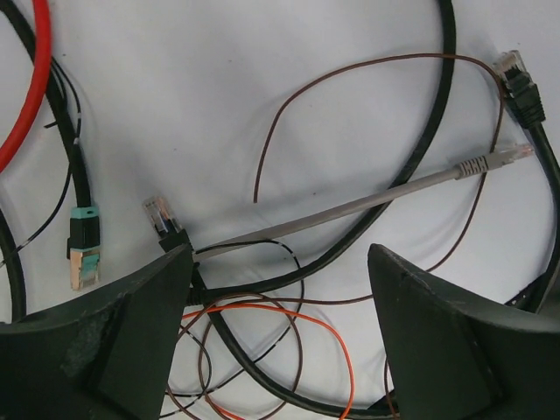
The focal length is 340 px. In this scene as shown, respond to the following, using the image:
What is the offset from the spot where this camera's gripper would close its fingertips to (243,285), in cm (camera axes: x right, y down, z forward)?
(-2.0, 2.3, 3.9)

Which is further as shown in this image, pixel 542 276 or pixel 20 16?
pixel 542 276

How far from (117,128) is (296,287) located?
128 millimetres

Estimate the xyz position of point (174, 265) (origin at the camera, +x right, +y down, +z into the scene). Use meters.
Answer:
(-0.040, 0.019, 0.125)

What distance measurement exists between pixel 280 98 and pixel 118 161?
9.0cm

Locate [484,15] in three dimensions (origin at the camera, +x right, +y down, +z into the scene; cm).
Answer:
(10.8, -10.6, 18.1)

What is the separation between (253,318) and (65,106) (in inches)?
5.86

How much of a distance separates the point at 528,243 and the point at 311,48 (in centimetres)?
17.7

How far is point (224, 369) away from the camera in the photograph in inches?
8.03

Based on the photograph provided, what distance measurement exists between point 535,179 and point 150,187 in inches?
8.75

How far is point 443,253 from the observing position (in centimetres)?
20.6

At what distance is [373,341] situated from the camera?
0.694 ft

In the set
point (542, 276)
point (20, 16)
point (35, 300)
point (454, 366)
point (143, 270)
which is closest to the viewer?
point (454, 366)

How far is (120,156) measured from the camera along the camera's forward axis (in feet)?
0.57

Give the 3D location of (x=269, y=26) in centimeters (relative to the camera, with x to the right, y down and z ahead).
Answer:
(-0.7, -9.3, 17.1)

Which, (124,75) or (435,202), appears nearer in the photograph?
(124,75)

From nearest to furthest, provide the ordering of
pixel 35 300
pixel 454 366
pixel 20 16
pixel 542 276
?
pixel 454 366
pixel 20 16
pixel 35 300
pixel 542 276

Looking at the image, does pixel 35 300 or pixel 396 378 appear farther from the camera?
pixel 35 300

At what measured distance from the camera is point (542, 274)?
0.22 metres

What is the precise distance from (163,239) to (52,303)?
0.07 m

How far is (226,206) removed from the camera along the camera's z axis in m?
0.18

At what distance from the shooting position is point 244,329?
0.656 feet

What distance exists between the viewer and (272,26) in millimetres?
171

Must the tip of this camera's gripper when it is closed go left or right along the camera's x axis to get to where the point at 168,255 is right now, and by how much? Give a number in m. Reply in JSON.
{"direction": "left", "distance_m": 0.041}

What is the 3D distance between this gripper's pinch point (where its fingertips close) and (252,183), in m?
0.05

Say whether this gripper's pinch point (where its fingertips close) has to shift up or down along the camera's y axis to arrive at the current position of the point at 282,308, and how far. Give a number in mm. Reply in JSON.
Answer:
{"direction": "down", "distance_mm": 37}

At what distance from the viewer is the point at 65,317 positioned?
7.4 cm
